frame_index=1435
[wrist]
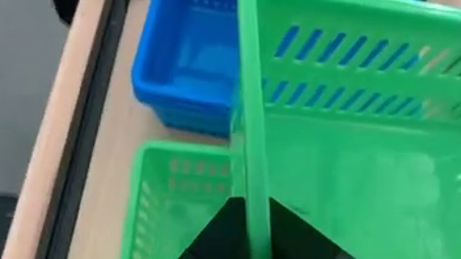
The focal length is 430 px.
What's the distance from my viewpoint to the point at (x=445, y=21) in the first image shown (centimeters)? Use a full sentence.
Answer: The distance between the camera and the point at (x=445, y=21) in the first image shown comes out to 13.2 cm.
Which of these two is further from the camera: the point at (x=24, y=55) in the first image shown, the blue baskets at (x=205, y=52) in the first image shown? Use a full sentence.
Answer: From the camera's viewpoint, the farther of the point at (x=24, y=55) in the first image shown and the blue baskets at (x=205, y=52) in the first image shown is the point at (x=24, y=55) in the first image shown.
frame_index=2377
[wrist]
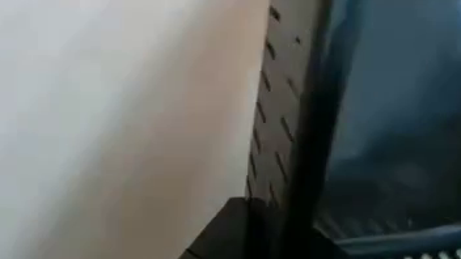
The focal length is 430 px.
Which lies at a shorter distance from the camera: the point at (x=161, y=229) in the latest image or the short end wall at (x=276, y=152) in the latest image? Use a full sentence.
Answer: Of the point at (x=161, y=229) in the latest image and the short end wall at (x=276, y=152) in the latest image, the lower depth value goes to the short end wall at (x=276, y=152) in the latest image.
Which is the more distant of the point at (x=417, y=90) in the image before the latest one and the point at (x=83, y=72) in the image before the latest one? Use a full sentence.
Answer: Between the point at (x=417, y=90) in the image before the latest one and the point at (x=83, y=72) in the image before the latest one, the greater distance from the camera belongs to the point at (x=83, y=72) in the image before the latest one.
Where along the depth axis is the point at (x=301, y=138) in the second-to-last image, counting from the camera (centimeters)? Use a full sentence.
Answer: The camera sees the point at (x=301, y=138) in the second-to-last image at a depth of 16.9 cm.
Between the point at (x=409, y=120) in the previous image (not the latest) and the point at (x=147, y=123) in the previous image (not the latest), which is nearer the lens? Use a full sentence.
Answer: Checking the point at (x=147, y=123) in the previous image (not the latest) against the point at (x=409, y=120) in the previous image (not the latest), the one with less depth is the point at (x=409, y=120) in the previous image (not the latest).
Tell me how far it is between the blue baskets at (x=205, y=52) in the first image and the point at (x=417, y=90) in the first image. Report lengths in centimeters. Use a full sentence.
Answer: The blue baskets at (x=205, y=52) in the first image and the point at (x=417, y=90) in the first image sit about 16.0 cm from each other.
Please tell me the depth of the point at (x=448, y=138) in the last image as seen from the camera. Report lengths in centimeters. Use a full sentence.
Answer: The estimated depth of the point at (x=448, y=138) in the last image from the camera is 14.6 cm.
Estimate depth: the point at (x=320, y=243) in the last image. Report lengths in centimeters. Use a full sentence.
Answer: Measured from the camera, the point at (x=320, y=243) in the last image is 7.8 cm away.
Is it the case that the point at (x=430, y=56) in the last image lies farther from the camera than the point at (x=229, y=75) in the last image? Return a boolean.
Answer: False
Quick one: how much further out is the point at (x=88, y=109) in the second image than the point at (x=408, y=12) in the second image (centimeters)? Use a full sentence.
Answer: Along the optical axis, the point at (x=88, y=109) in the second image is offset behind the point at (x=408, y=12) in the second image by 2.3 cm.
